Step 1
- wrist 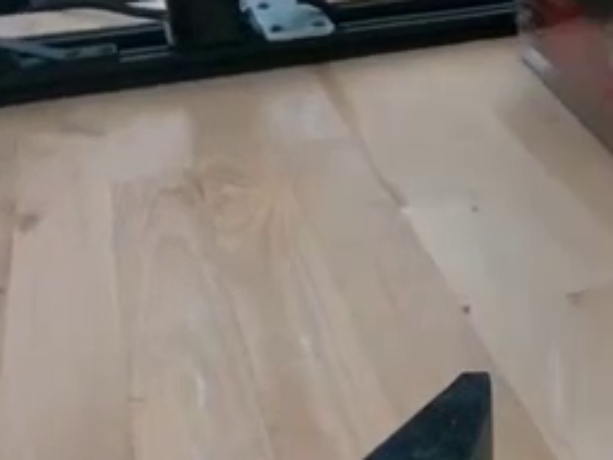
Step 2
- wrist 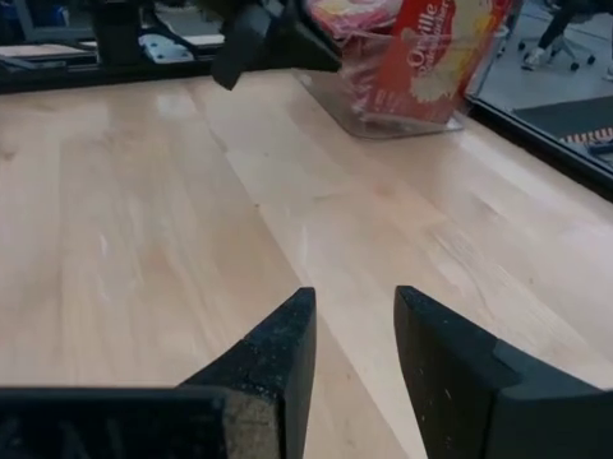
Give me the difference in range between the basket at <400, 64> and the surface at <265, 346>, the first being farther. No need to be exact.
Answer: 0.31 meters
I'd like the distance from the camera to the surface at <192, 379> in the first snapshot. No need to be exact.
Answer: 0.32 meters
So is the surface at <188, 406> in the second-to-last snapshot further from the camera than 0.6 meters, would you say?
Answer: no
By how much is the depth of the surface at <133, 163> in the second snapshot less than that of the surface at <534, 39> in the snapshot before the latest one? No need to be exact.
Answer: 0.12 meters
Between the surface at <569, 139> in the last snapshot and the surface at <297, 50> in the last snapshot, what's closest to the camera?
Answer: the surface at <297, 50> in the last snapshot
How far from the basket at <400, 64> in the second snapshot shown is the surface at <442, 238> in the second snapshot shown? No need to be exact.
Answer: 0.17 meters
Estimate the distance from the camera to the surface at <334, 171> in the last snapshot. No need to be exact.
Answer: 0.38 meters
